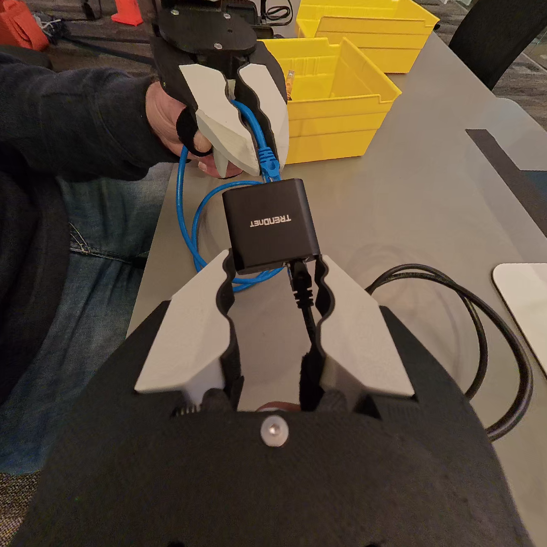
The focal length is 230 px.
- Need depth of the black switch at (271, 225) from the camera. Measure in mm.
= 138
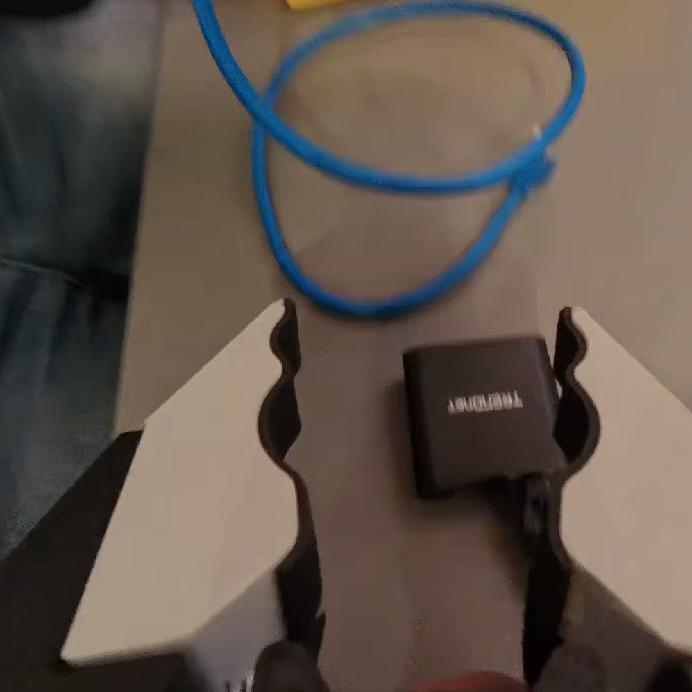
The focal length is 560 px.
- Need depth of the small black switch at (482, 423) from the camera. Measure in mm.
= 179
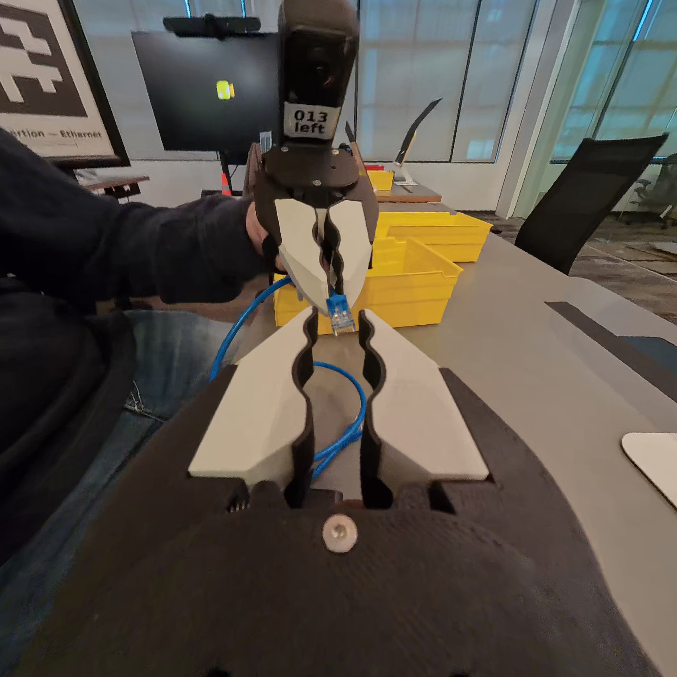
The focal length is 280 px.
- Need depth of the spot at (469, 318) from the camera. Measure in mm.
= 528
